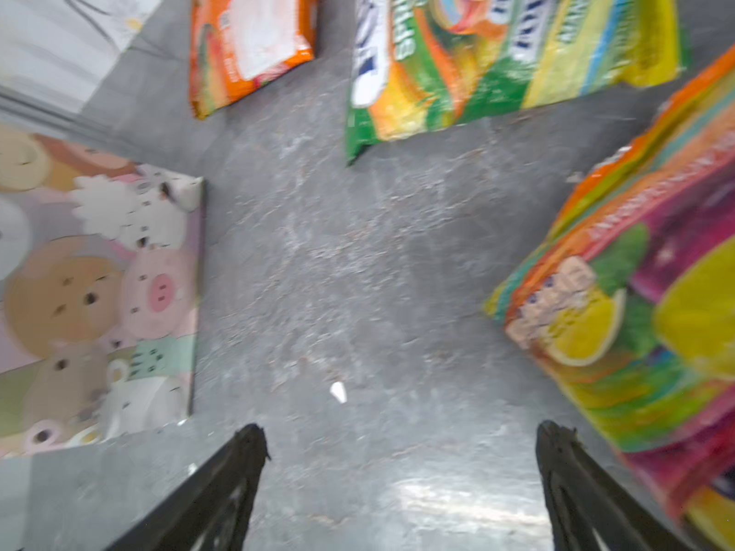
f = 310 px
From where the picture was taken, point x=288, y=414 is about 9 in away.
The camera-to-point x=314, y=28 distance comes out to 9 in.
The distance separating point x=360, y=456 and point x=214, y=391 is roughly 6 in.
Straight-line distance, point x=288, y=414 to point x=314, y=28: 10 in.
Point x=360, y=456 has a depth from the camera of 7 in.
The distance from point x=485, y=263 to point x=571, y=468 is 3 in.
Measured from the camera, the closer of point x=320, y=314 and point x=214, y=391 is point x=320, y=314.
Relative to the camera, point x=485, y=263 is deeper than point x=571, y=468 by 3 in.
